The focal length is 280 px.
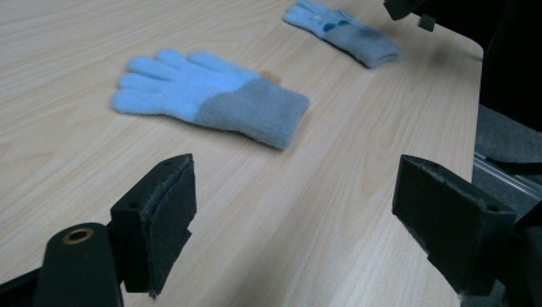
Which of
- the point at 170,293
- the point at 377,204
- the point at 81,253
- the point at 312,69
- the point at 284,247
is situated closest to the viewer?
the point at 81,253

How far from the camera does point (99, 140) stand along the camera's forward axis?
169 millimetres

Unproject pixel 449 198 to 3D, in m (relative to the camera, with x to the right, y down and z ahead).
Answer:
(0.048, 0.012, 0.074)

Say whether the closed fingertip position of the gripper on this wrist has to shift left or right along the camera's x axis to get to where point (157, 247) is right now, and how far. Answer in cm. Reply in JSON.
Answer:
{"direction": "left", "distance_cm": 3.8}

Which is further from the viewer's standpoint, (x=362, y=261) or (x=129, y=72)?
(x=129, y=72)

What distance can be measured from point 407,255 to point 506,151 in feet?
4.675

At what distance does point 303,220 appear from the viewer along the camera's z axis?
16.4 centimetres

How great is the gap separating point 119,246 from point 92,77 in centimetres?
18.1

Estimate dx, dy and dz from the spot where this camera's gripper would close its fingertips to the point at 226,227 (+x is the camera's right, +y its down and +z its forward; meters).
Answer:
(-0.034, 0.033, 0.039)

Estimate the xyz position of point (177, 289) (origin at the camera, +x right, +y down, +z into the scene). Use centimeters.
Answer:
(-4.4, 6.3, 12.9)

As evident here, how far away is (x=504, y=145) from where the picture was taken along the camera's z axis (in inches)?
48.63

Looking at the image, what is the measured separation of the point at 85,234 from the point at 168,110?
13.3 cm

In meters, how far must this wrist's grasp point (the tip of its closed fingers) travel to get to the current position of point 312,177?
0.074

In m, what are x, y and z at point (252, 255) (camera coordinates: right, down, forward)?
(-0.010, 0.053, 0.145)

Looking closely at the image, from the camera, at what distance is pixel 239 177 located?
17.4 centimetres

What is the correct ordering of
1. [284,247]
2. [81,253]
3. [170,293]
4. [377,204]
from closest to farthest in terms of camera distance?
[81,253], [170,293], [284,247], [377,204]

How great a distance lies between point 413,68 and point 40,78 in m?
0.340

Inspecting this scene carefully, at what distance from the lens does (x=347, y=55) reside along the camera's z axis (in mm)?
293

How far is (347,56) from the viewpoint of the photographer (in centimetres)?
29.1

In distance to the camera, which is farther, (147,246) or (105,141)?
(105,141)

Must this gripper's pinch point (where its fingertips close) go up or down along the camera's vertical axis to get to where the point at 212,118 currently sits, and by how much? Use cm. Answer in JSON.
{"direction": "up", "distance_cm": 3.1}

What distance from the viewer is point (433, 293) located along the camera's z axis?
15.2 cm

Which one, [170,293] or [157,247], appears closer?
[157,247]

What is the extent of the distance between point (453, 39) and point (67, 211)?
0.466 metres

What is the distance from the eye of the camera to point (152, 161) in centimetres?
16.8

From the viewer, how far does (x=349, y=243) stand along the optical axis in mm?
160

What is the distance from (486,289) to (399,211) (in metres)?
0.031
